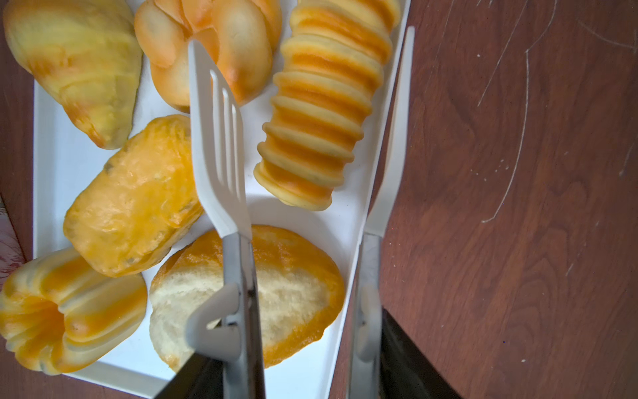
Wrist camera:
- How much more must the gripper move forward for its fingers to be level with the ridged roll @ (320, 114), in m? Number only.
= 0.071
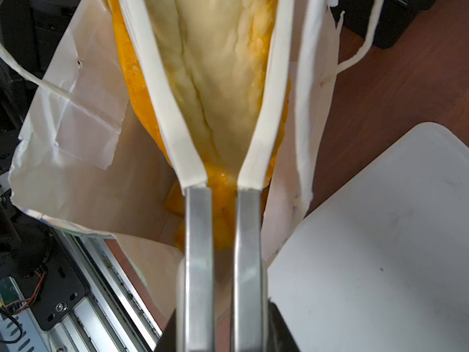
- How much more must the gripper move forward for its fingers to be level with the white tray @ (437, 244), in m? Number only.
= 0.210
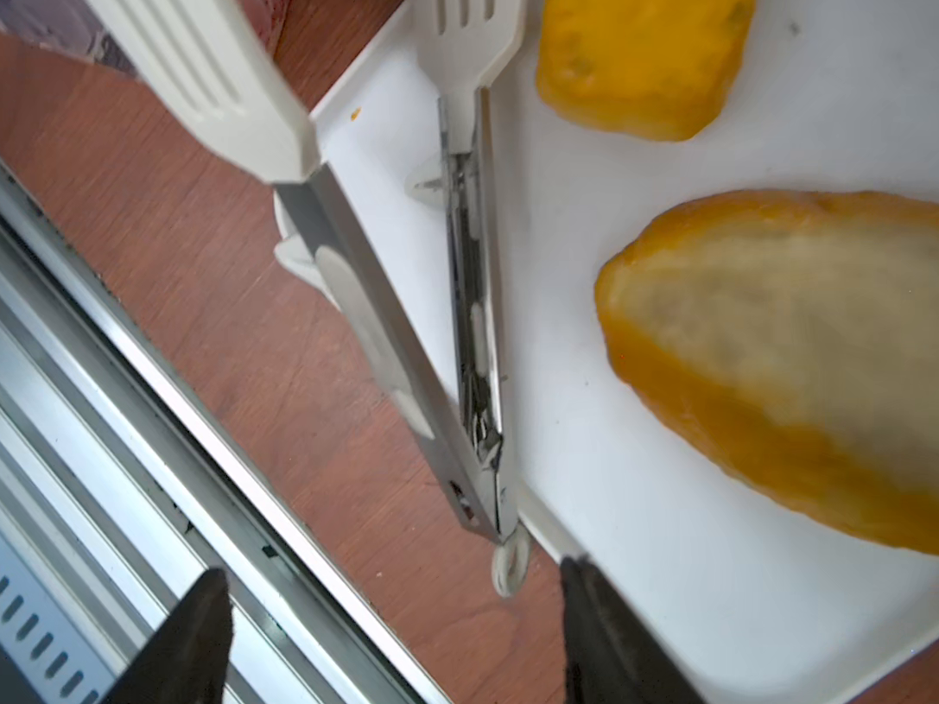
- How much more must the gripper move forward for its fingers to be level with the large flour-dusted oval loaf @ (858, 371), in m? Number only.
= 0.059
